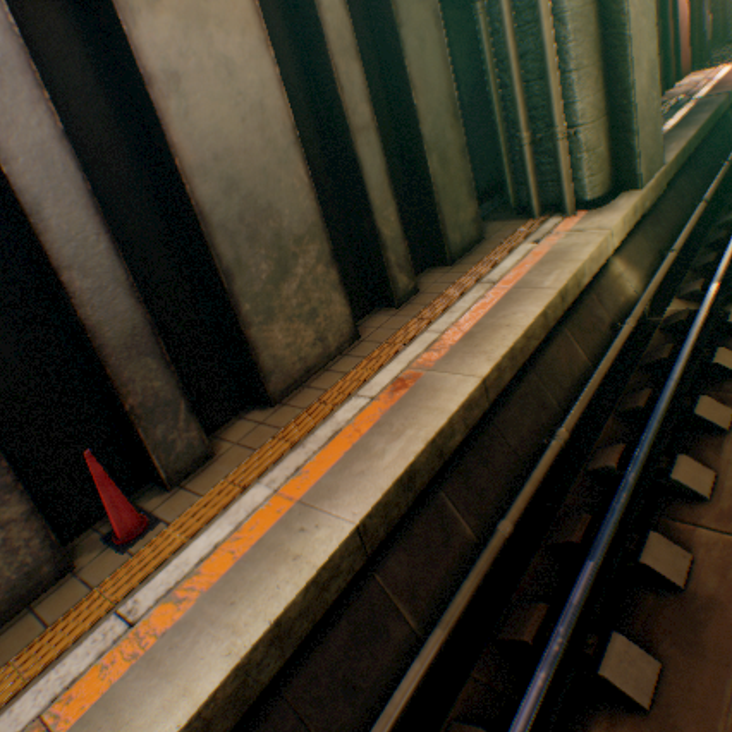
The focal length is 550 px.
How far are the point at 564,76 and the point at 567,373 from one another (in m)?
4.70

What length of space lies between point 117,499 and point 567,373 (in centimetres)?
492

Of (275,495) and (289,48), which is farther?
(289,48)

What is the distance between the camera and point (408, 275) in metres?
7.43

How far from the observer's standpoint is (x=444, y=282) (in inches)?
303

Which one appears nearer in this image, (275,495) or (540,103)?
(275,495)

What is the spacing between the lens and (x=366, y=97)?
6.42 meters

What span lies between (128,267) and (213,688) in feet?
10.2

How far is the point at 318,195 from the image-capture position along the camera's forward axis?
6500mm

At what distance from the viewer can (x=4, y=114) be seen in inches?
143

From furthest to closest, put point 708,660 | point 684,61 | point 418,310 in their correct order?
point 684,61 > point 418,310 > point 708,660

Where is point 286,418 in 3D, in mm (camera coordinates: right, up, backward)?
(-820, -512, -5603)

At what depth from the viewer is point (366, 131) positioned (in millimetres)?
6490

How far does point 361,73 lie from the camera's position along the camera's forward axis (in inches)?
248

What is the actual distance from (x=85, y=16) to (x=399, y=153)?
4341 mm

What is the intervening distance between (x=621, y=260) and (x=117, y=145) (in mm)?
6976

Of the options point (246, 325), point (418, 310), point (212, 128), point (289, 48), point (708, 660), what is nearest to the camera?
point (708, 660)

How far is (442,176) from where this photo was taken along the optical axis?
25.7ft

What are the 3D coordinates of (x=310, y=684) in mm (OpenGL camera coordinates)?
(-378, -2086, -3794)

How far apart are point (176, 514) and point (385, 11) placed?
639 cm

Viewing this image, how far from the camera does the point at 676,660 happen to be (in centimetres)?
394

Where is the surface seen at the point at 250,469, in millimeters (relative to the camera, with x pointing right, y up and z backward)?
(-1046, -911, -4970)

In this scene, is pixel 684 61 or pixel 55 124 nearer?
pixel 55 124
